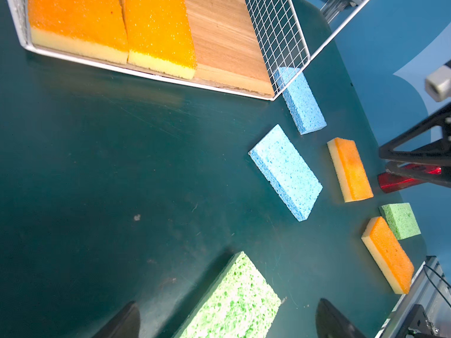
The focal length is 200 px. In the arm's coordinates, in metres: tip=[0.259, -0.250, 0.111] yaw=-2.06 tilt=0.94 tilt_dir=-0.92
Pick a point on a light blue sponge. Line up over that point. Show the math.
Light blue sponge: pixel (297, 95)
Going straight down, the gripper lands at: (167, 293)
Gap right in the picture ≈ 0.192 m
Gap up in the picture ≈ 0.286 m
Picture right, in the arm's axes = (cos(yaw), sin(yaw)) = (cos(-2.06), sin(-2.06)) = (-0.470, -0.883)
Picture up, in the arm's axes = (-sin(yaw), cos(yaw)) = (0.883, -0.470)
Move = gap right × picture right + gap up × picture up = 0.192 × (-0.470, -0.883) + 0.286 × (0.883, -0.470) = (0.162, -0.304) m
New position = tip + move = (0.259, -0.250) + (0.162, -0.304) = (0.421, -0.554) m
Distance to move = √(0.162² + (-0.304)²) = 0.344 m
Lined up already (within 0.02 m)? 0.344 ≥ 0.02, so no
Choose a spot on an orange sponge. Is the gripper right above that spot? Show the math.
Orange sponge: pixel (380, 241)
Going straight down, the gripper lands at: (167, 293)
Gap right in the picture ≈ 0.369 m
Gap up in the picture ≈ 0.063 m
Picture right, in the arm's axes = (cos(yaw), sin(yaw)) = (cos(-2.06), sin(-2.06)) = (-0.470, -0.883)
Picture up, in the arm's axes = (-sin(yaw), cos(yaw)) = (0.883, -0.470)
Move = gap right × picture right + gap up × picture up = 0.369 × (-0.470, -0.883) + 0.063 × (0.883, -0.470) = (-0.118, -0.355) m
New position = tip + move = (0.259, -0.250) + (-0.118, -0.355) = (0.141, -0.605) m
Distance to move = √((-0.118)² + (-0.355)²) = 0.374 m
Lined up (within 0.02 m)? 0.374 ≥ 0.02, so no
